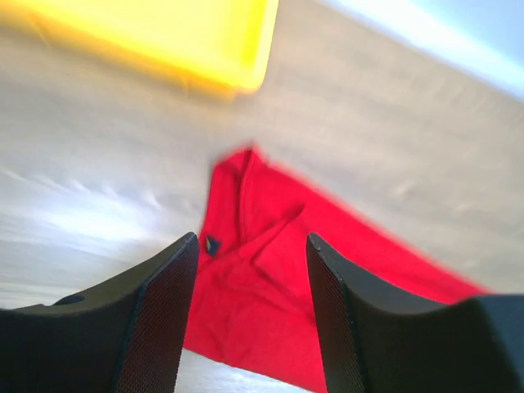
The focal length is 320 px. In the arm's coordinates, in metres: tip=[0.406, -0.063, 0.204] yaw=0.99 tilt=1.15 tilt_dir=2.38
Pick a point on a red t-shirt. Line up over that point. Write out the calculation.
Red t-shirt: at (254, 286)
Going straight down, the gripper lands at: (185, 261)
Error right in the picture ≈ 0.071 m
Error up in the picture ≈ -0.024 m
Picture right, in the arm's axes = (cos(yaw), sin(yaw)) = (cos(0.99), sin(0.99)) = (0.549, 0.836)
Picture up, in the arm's axes = (-sin(yaw), cos(yaw)) = (-0.836, 0.549)
Move = error right * picture right + error up * picture up = 0.071 * (0.549, 0.836) + (-0.024) * (-0.836, 0.549) = (0.059, 0.046) m
New position = tip + move = (0.406, -0.063) + (0.059, 0.046) = (0.465, -0.017) m
Length of the move = sqrt(0.059^2 + 0.046^2) = 0.075 m
Lined up before moving (within 0.02 m)? 0.075 >= 0.02, so no
